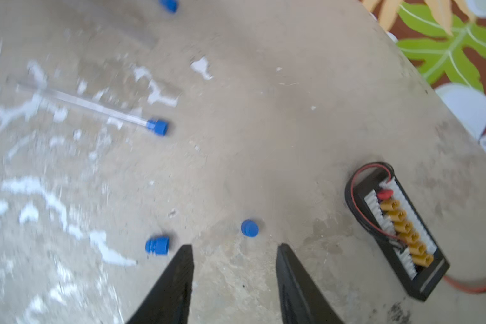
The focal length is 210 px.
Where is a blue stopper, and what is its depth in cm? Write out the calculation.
Position in the image: (157, 245)
Opposite edges: (145, 245), (168, 245)
Apparent size = 168 - 145 = 23 px
Actual size: about 2.3 cm
Distance from the camera = focal length * actual size / apparent size = 210 * 2.3 / 23 = 21.0 cm
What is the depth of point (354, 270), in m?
0.260
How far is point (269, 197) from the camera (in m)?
0.257
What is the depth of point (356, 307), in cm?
25.0
